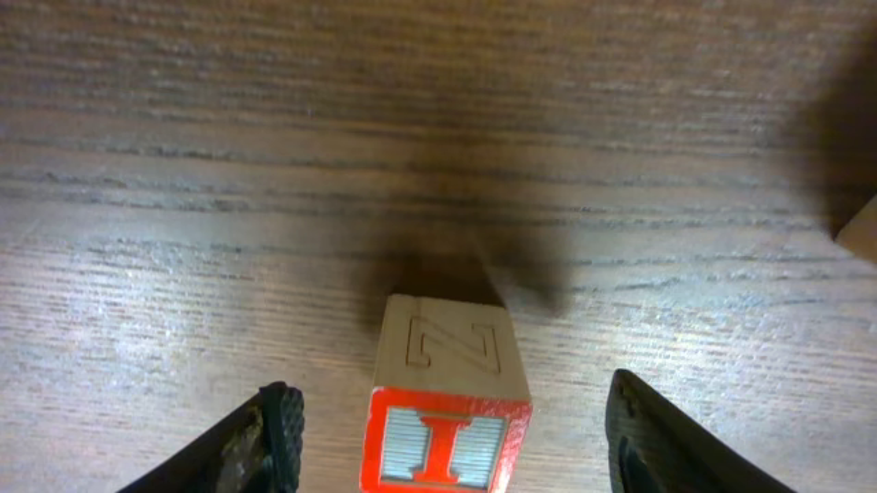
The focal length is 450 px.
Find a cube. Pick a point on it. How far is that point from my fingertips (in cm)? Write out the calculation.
Where the fingertips would meet: at (434, 404), depth: about 9.5 cm
Cube: at (452, 408), depth: about 8.0 cm
Ahead = object depth - fingertip depth = 8.0 - 9.5 = -1.5 cm
Right of the fingertips: about 0.3 cm
Down from the fingertips: about -0.5 cm
Distance = sqrt(ahead^2 + right^2 + down^2) = sqrt((-1.5)^2 + 0.3^2 + (-0.5)^2) = 1.6 cm
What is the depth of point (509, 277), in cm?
10.3
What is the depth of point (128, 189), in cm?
9.5
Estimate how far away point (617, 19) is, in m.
0.080
